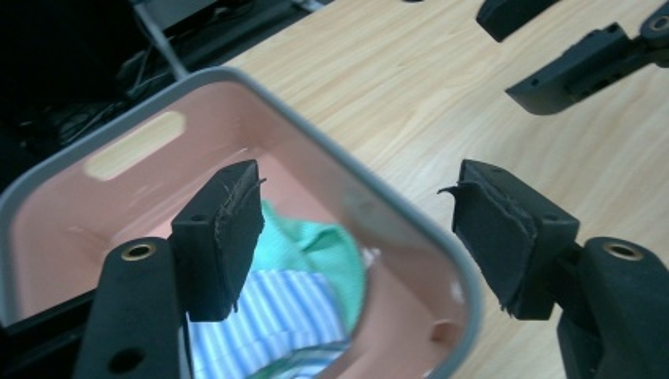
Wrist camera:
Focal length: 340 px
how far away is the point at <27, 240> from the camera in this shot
23.0 centimetres.
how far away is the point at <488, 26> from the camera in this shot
17.0 centimetres.
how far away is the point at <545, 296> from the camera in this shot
7.6 centimetres.
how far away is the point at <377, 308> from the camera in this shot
22.7 centimetres.
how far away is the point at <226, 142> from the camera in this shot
32.0 centimetres.
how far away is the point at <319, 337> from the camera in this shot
19.7 centimetres.
